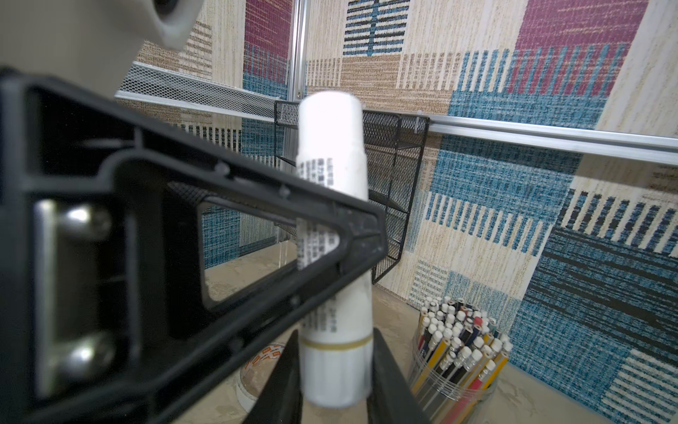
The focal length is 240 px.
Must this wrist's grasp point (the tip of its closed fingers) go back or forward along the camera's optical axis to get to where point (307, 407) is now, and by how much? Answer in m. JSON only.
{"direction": "forward", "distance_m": 0.227}

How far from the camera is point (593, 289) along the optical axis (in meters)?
0.387

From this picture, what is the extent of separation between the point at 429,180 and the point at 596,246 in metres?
0.279

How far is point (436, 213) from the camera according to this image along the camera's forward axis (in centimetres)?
52.2

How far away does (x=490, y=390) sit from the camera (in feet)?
0.723

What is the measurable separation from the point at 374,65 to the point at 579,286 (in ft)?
1.814

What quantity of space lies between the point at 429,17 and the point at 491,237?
416 millimetres

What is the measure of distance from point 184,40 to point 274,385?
11.7cm

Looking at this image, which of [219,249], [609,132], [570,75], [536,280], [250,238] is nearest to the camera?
[609,132]

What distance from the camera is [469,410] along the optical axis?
0.224 metres

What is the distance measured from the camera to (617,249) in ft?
1.200

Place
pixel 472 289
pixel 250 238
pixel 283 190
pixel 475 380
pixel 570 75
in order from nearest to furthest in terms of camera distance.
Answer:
pixel 283 190
pixel 475 380
pixel 570 75
pixel 472 289
pixel 250 238

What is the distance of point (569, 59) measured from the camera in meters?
0.358

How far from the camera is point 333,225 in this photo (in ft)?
0.217

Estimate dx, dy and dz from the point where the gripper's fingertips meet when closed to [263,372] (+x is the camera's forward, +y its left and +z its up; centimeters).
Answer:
(26.3, 10.6, -17.8)

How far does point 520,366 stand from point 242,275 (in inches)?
23.68

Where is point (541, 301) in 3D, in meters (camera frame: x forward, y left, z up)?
(0.430, -0.372, -0.156)

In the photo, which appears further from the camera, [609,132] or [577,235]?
[577,235]

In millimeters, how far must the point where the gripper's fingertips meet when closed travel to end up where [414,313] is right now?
504

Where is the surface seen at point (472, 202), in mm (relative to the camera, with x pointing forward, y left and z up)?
(477, -274, 12)

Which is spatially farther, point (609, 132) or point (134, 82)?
point (134, 82)

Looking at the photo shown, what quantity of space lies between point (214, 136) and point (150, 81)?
158 millimetres

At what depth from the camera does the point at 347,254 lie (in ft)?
0.224

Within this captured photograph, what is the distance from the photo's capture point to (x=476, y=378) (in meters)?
0.213

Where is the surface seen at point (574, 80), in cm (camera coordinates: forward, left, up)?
(36.0, -36.0, 18.2)

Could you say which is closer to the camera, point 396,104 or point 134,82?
point 134,82

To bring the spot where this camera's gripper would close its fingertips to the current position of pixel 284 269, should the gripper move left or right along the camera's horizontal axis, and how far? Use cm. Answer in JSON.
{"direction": "left", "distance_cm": 1.9}
